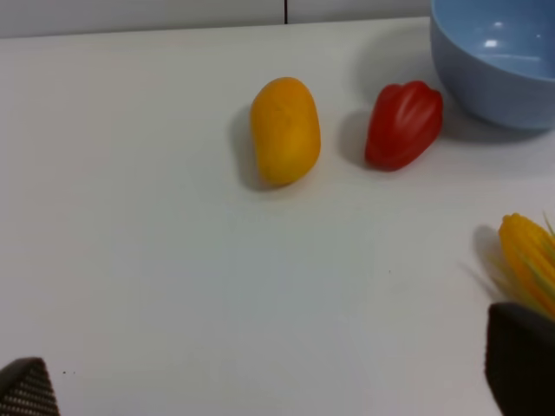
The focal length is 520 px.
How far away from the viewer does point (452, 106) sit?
0.491m

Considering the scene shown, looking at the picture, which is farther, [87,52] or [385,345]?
[87,52]

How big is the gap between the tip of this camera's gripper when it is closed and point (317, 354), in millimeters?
219

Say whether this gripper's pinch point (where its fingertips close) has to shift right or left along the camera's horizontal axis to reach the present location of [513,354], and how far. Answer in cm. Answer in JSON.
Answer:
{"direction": "right", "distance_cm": 4.6}

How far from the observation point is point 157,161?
0.442m

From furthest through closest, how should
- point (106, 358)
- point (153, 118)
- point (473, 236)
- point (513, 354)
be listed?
1. point (153, 118)
2. point (473, 236)
3. point (106, 358)
4. point (513, 354)

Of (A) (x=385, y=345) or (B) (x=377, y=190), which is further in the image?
(B) (x=377, y=190)

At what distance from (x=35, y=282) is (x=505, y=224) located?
327mm

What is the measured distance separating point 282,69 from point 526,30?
23.6cm

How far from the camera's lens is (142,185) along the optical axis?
0.425 meters

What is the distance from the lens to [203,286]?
1.196 feet

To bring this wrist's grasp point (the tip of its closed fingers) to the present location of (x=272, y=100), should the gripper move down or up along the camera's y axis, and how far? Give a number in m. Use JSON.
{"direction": "up", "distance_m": 0.117}

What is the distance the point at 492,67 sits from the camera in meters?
0.390

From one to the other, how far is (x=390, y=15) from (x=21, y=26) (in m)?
0.397

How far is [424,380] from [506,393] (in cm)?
21.9

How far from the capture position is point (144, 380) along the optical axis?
1.054 ft

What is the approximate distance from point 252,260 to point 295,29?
310 mm

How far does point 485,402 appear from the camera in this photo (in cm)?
31.5

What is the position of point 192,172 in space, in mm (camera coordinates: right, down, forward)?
(-74, -33, 436)

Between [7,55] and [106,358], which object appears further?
[7,55]

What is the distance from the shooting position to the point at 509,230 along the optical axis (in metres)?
0.364

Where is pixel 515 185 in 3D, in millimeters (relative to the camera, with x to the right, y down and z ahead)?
(189, -21, 431)

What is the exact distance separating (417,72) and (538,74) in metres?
0.110

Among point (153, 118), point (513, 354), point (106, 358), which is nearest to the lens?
point (513, 354)

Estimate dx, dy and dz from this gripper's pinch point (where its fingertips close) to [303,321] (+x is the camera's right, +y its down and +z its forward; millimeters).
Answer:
(11, 43, 225)

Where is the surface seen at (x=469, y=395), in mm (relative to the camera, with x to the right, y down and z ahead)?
(112, 111, 318)

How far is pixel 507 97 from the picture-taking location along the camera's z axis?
40.5 cm
